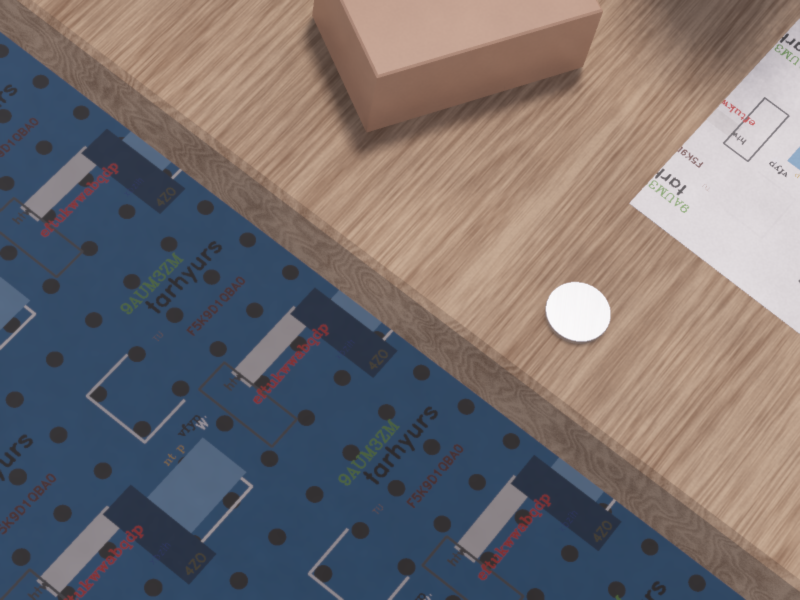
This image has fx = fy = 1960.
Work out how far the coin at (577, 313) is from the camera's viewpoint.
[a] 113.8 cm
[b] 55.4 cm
[b] 55.4 cm
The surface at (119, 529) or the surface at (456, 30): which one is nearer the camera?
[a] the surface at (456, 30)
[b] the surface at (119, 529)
[a] the surface at (456, 30)
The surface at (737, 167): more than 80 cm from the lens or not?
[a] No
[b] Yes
[a] No
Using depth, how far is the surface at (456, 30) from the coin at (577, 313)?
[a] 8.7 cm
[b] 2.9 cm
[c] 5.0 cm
[a] 8.7 cm
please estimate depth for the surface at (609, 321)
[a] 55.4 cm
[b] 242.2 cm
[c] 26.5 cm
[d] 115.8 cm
[a] 55.4 cm
